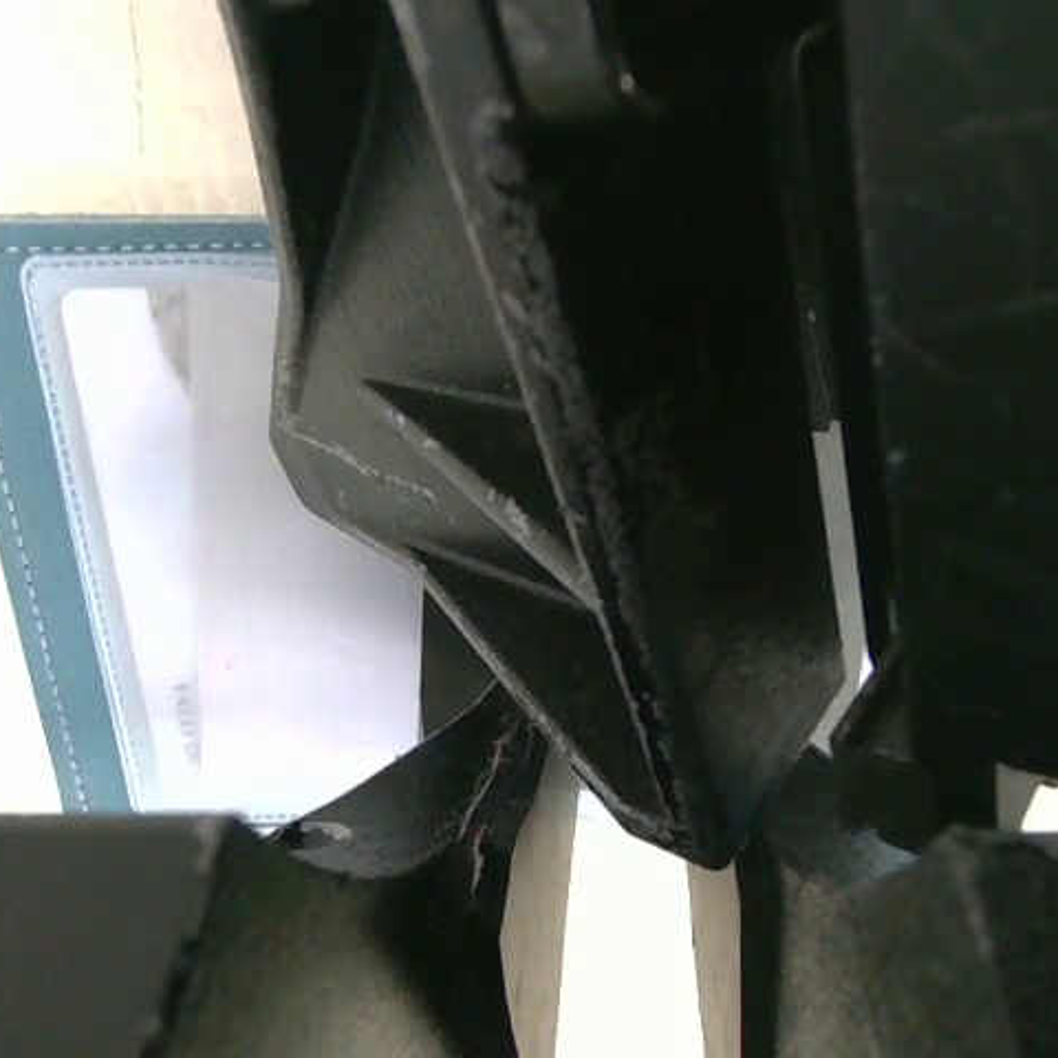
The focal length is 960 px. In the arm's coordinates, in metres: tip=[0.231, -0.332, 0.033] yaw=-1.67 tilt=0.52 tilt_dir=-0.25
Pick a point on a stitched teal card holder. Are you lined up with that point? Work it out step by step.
Stitched teal card holder: pixel (38, 508)
Going straight down, the gripper lands at: (620, 630)
Gap right in the image: about -0.088 m
Gap up in the image: about 0.022 m
Image right, in the arm's axes = (cos(yaw), sin(yaw)) = (cos(-1.67), sin(-1.67)) = (-0.099, -0.995)
Image up, in the arm's axes = (-sin(yaw), cos(yaw)) = (0.995, -0.099)
Move = gap right * image right + gap up * image up = -0.088 * (-0.099, -0.995) + 0.022 * (0.995, -0.099) = (0.031, 0.085) m
New position = tip + move = (0.231, -0.332) + (0.031, 0.085) = (0.262, -0.247) m
Length of the move = sqrt(0.031^2 + 0.085^2) = 0.090 m
Lined up (within 0.02 m)? 0.090 >= 0.02, so no
